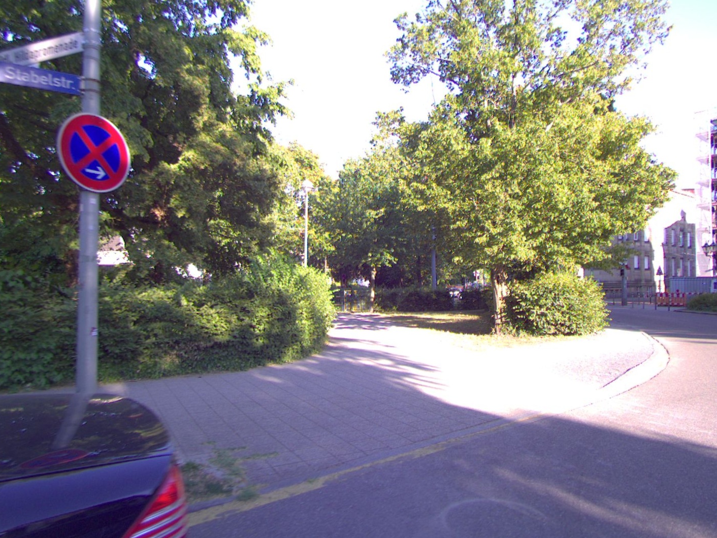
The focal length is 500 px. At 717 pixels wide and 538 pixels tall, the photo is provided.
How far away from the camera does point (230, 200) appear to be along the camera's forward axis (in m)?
12.6

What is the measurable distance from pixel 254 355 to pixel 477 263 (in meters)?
6.45

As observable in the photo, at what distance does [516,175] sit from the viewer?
11.8 meters

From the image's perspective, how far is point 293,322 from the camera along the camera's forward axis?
10.4 metres

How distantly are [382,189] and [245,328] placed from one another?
52.7ft

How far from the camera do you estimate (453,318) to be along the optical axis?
69.7ft

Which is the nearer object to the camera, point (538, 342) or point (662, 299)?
point (538, 342)

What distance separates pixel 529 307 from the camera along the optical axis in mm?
13734

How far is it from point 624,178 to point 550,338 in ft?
14.0

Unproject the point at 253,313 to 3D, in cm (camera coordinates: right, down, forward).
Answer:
(-204, 83, 969)

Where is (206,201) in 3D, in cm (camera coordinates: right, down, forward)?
(-354, -152, 1170)

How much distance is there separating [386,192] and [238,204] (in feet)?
51.0

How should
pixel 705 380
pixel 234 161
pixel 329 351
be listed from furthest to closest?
1. pixel 329 351
2. pixel 234 161
3. pixel 705 380

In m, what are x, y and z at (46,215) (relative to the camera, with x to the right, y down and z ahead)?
(-6.40, -1.06, 10.21)

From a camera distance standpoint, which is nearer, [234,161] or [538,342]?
[234,161]

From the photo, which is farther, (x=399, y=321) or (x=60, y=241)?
(x=399, y=321)

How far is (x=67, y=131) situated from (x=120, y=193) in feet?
21.0

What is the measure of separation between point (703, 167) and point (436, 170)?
42.1m

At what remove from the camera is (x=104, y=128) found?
13.2ft

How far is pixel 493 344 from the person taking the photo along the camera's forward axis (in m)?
12.5

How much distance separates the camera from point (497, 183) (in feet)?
38.7

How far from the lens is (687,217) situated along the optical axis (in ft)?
261

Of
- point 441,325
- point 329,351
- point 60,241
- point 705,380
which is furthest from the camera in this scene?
point 441,325
